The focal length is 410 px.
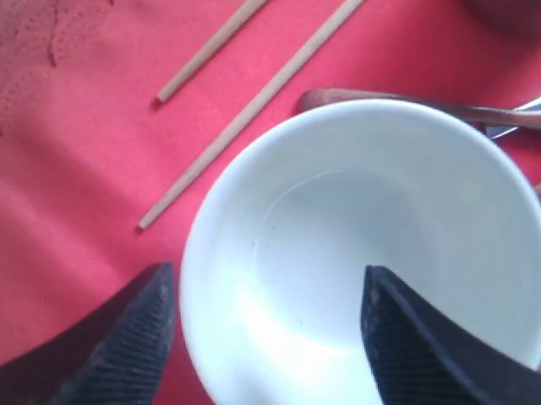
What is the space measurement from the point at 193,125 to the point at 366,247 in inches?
3.72

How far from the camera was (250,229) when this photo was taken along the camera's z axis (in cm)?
17.2

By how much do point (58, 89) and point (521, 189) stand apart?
183 millimetres

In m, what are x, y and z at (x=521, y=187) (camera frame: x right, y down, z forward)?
(0.086, 0.001, 0.143)

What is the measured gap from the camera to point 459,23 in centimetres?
19.2

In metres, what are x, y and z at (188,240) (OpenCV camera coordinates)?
(-0.026, 0.019, 0.137)

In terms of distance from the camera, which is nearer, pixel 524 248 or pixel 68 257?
pixel 524 248

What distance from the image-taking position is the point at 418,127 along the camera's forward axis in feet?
0.469

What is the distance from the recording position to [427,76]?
192 millimetres

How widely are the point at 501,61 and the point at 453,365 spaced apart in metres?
0.169

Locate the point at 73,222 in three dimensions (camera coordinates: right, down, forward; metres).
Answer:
(-0.085, 0.017, 0.183)

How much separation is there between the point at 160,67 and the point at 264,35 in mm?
48

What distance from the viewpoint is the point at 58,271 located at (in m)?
0.183

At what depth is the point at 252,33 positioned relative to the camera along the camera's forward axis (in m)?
0.185

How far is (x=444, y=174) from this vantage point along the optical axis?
0.156m

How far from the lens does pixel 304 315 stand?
0.599 feet

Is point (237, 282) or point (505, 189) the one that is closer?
point (505, 189)

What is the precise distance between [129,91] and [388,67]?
0.116 metres

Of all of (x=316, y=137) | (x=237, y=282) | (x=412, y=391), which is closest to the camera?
(x=412, y=391)

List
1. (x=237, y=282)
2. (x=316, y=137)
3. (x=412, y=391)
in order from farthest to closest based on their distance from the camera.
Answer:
(x=237, y=282)
(x=316, y=137)
(x=412, y=391)

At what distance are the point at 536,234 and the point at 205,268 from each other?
11.4 cm

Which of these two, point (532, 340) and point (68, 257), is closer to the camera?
point (532, 340)

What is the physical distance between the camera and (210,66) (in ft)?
0.606
